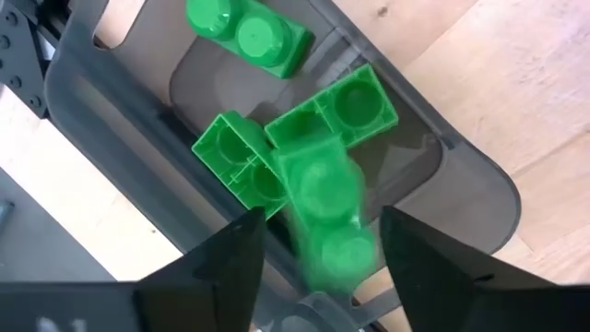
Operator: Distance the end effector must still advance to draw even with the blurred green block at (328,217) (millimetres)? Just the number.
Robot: 38
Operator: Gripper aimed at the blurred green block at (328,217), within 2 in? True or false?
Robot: True
